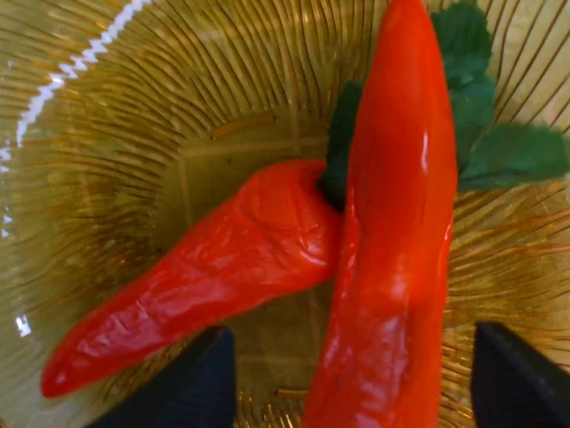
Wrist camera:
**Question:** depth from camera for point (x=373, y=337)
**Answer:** around 13.7 centimetres

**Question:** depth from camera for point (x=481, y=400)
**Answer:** around 10.6 centimetres

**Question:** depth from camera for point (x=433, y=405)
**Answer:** around 14.5 centimetres

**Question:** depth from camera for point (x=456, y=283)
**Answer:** around 16.8 centimetres

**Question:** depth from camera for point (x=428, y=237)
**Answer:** around 13.3 centimetres

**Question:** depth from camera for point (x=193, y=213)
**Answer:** around 20.9 centimetres

